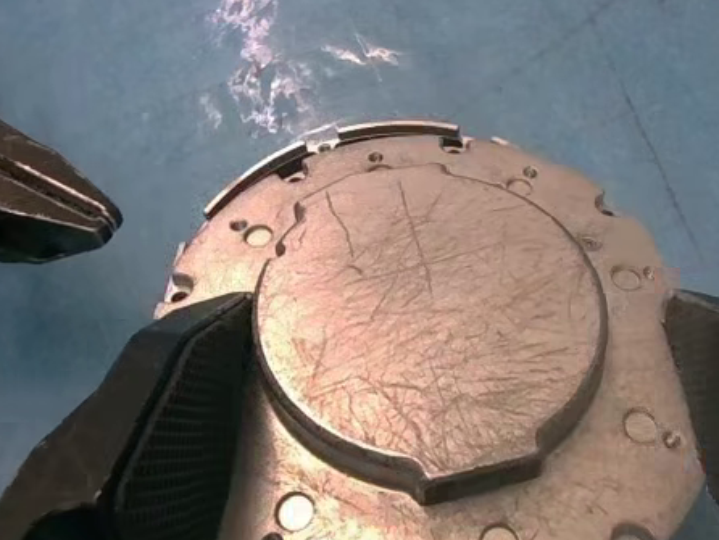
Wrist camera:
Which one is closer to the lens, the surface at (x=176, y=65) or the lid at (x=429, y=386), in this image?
The lid at (x=429, y=386).
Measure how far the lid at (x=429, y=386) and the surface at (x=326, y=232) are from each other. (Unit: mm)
32 millimeters.
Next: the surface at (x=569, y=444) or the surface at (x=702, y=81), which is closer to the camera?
The surface at (x=569, y=444).
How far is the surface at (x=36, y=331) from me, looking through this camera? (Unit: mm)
184 millimeters.
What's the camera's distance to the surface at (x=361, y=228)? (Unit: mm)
107 millimeters.
